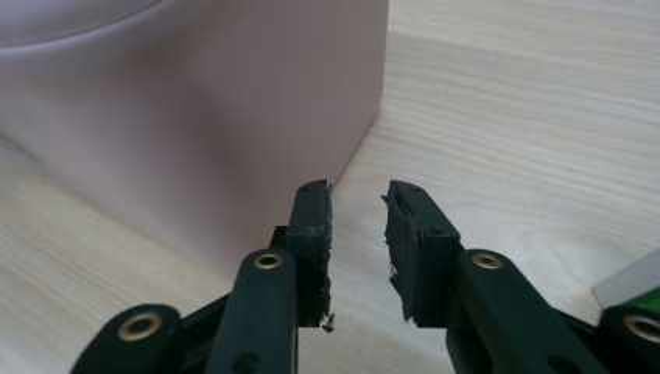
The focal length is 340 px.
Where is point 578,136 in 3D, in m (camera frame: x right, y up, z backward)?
(0.143, 0.029, -0.194)

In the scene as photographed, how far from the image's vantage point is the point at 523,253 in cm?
15.7

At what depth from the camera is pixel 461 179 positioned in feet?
0.600

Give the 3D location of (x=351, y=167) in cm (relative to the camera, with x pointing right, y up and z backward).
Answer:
(1.2, 1.1, -19.4)

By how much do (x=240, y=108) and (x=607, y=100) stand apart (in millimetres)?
228

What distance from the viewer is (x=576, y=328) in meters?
0.063

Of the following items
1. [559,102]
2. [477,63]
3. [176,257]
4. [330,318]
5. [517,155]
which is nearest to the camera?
[330,318]

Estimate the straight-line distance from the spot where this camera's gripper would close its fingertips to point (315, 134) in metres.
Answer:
0.043

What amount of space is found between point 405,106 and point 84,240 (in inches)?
7.91

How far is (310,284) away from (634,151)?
20.6cm

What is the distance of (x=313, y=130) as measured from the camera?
140 millimetres

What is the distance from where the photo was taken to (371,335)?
5.58 inches

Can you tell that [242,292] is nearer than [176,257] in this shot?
Yes

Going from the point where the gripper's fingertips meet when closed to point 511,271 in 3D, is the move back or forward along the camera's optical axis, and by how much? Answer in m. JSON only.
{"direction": "back", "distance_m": 0.044}

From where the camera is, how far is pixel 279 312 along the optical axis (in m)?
0.056

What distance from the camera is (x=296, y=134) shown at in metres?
0.132

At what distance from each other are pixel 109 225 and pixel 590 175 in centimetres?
25.9

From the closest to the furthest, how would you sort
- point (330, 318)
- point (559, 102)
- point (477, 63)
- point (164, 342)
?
1. point (164, 342)
2. point (330, 318)
3. point (559, 102)
4. point (477, 63)

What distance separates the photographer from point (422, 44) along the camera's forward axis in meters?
0.257

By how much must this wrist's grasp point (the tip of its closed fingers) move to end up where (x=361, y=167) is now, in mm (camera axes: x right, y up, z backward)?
(10, 17, -81)

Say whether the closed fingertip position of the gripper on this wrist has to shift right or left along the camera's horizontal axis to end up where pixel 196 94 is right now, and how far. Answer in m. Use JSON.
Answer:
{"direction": "left", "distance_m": 0.043}

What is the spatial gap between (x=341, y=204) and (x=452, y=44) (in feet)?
0.535

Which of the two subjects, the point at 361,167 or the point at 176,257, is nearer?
the point at 176,257

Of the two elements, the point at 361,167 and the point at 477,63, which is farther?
the point at 477,63

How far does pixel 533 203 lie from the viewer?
171 millimetres

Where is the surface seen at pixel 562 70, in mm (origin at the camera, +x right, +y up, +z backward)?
(158, 78, -227)

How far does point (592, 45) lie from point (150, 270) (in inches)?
12.55
